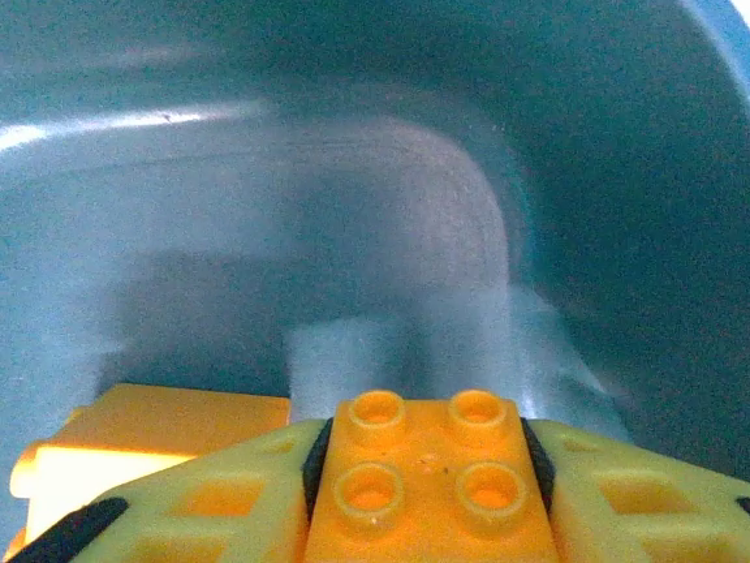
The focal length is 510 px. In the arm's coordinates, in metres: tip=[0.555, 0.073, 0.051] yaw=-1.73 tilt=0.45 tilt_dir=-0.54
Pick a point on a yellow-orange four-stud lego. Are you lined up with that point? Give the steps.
Yellow-orange four-stud lego: pixel (423, 491)
Spot straight below the gripper: (426, 445)
Offset right in the image ~ -0.004 m
Offset up in the image ~ 0.002 m
Image right, in the arm's axes = (cos(yaw), sin(yaw)) = (cos(-1.73), sin(-1.73)) = (-0.159, -0.987)
Image up, in the arm's axes = (-sin(yaw), cos(yaw)) = (0.987, -0.159)
Move = offset right * image right + offset up * image up = -0.004 * (-0.159, -0.987) + 0.002 * (0.987, -0.159) = (0.003, 0.004) m
New position = tip + move = (0.555, 0.073) + (0.003, 0.004) = (0.558, 0.077) m
Length of the move = sqrt(0.003**2 + 0.004**2) = 0.005 m
Lined up (within 0.02 m)? 0.005 < 0.02, so yes
